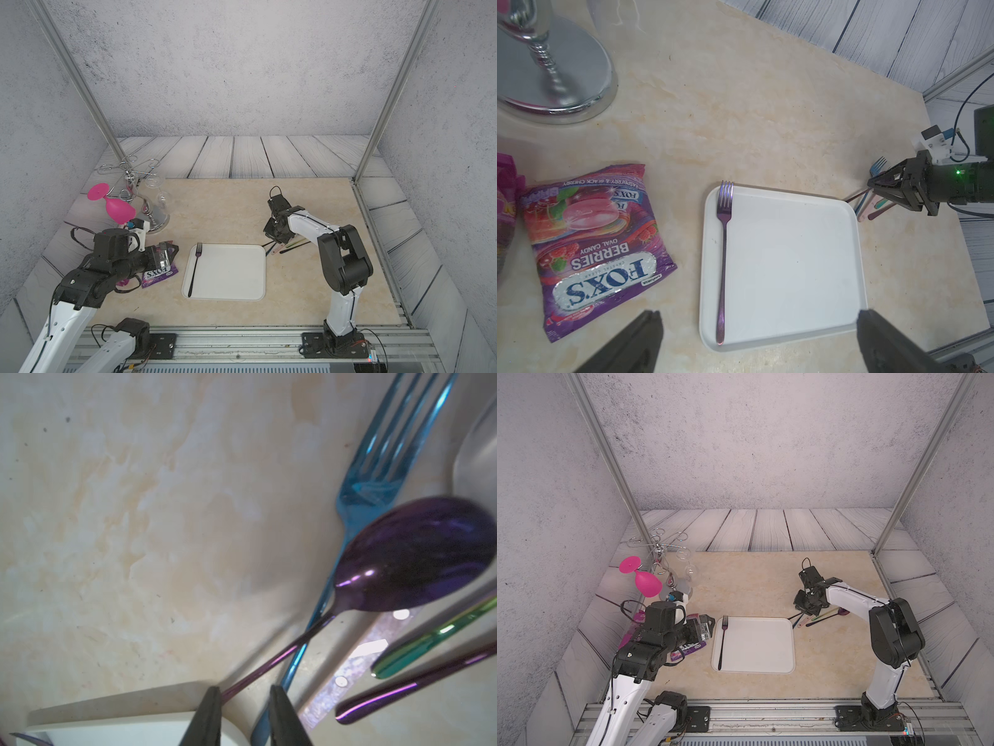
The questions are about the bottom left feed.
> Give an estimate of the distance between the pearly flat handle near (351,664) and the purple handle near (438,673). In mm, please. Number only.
40
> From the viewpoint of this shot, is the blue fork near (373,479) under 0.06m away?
no
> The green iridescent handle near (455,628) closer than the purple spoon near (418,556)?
no
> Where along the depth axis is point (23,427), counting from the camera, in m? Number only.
0.151
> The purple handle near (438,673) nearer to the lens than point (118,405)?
yes
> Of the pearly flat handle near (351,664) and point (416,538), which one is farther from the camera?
pearly flat handle near (351,664)
